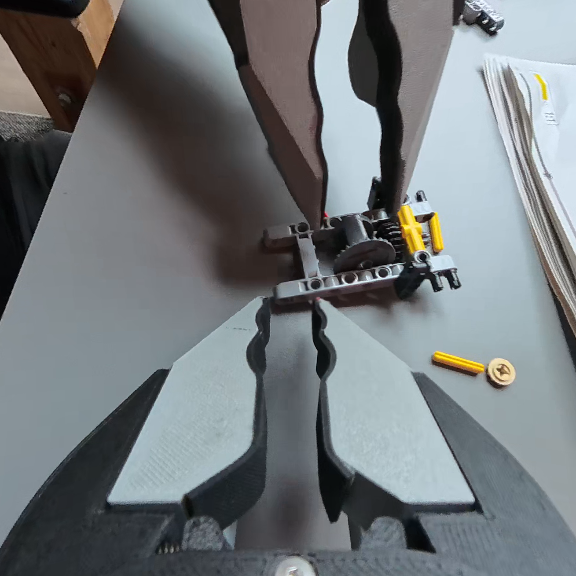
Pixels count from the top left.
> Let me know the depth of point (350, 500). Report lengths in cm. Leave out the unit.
6.5
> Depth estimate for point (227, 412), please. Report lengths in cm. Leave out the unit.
7.9
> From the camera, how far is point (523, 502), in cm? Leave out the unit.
5.8
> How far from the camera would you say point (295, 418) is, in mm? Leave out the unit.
147
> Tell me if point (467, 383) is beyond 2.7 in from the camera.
Yep
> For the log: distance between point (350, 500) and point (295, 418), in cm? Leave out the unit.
8.3
